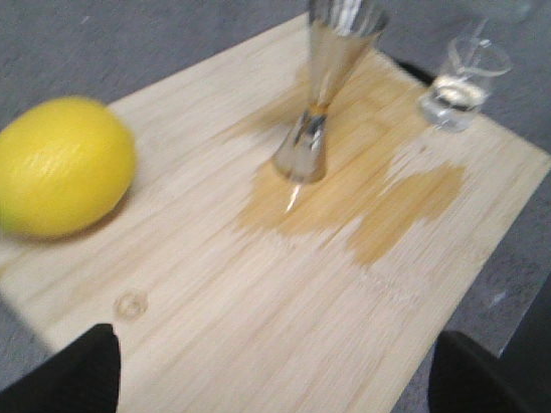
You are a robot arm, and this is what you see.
> Forward gap along the gripper's pointing direction between gripper tips and the steel hourglass jigger?
198 mm
> Forward gap along the gripper's pointing direction between gripper tips and the yellow lemon?
145 mm
> What lateral offset separates the steel hourglass jigger from the gripper's fingertips?
33 mm to the right
> Q: lateral offset of the yellow lemon from the end effector's fingertips.
106 mm to the left
